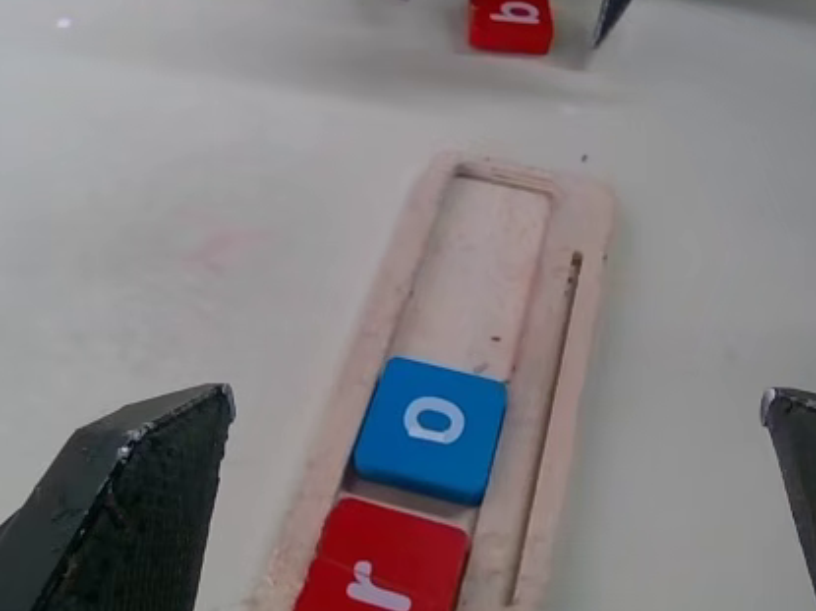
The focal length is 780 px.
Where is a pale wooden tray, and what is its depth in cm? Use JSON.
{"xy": [492, 272], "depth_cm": 21.4}
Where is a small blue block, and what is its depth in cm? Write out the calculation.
Position in the image: (435, 419)
Opposite edges: (369, 414), (497, 446)
Size in the image = sqrt((497 - 369)**2 + (446 - 414)**2) = 132 px
Actual size ~ 3.1 cm
Depth = focal length * actual size / size in the image = 780 * 3.1 / 132 = 18.3 cm
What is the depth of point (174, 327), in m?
0.20
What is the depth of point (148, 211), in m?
0.22
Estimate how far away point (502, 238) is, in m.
0.22
